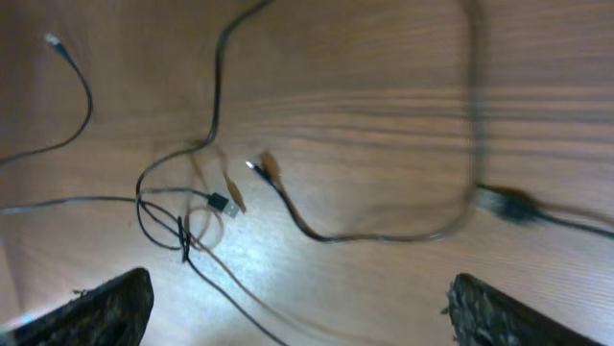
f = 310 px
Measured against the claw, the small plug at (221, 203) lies left.
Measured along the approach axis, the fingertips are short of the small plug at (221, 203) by 190 millimeters.
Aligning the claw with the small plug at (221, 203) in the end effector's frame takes 82 millimeters left and 82 millimeters down.
